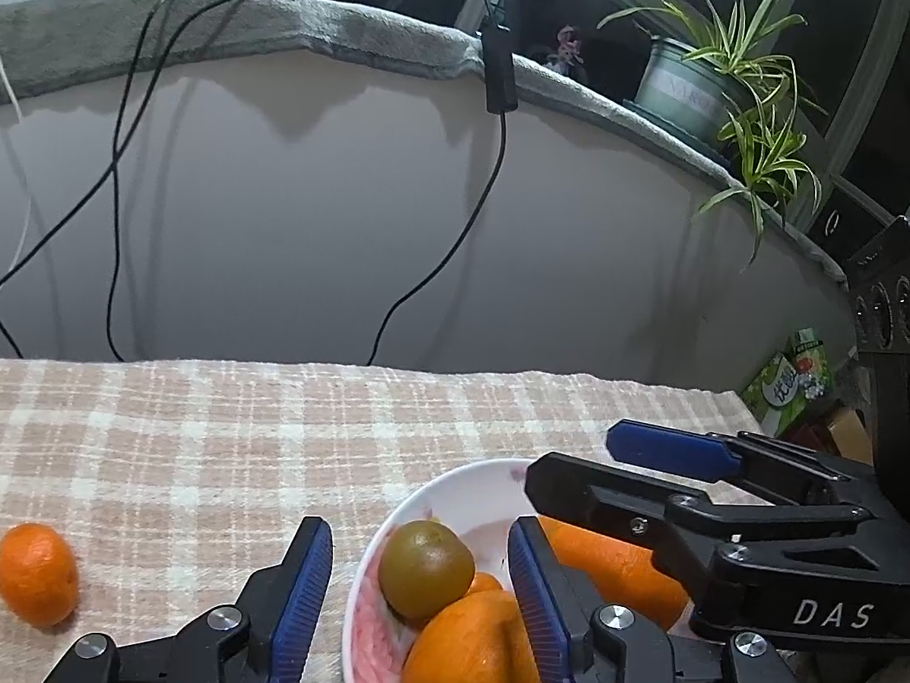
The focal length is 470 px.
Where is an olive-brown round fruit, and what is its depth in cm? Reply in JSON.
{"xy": [427, 570], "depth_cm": 14.4}
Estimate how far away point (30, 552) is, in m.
0.111
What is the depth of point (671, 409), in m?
0.359
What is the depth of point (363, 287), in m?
0.409
